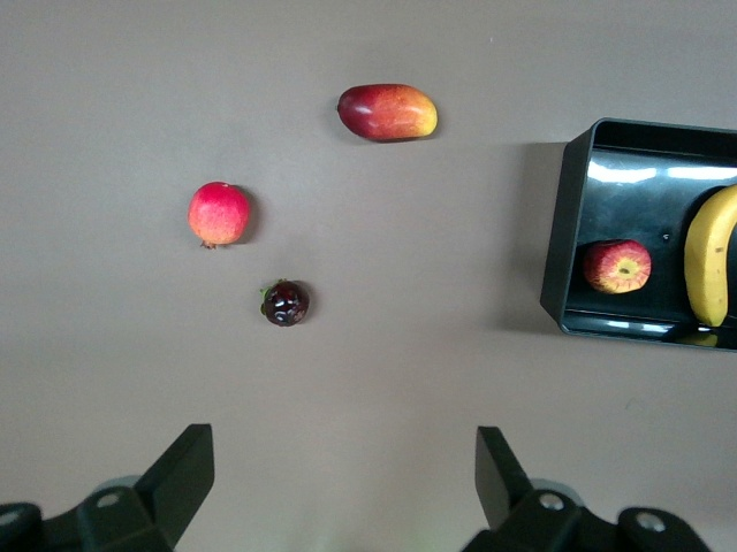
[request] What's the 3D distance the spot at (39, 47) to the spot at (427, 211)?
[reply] About 558 mm, straight-line.
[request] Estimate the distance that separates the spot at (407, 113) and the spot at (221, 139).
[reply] About 251 mm, straight-line.
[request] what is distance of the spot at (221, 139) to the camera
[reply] The camera is 595 mm from the spot at (221, 139).
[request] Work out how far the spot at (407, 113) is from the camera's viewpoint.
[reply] 532 mm.
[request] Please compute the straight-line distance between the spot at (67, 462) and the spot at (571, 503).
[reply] They're about 817 mm apart.
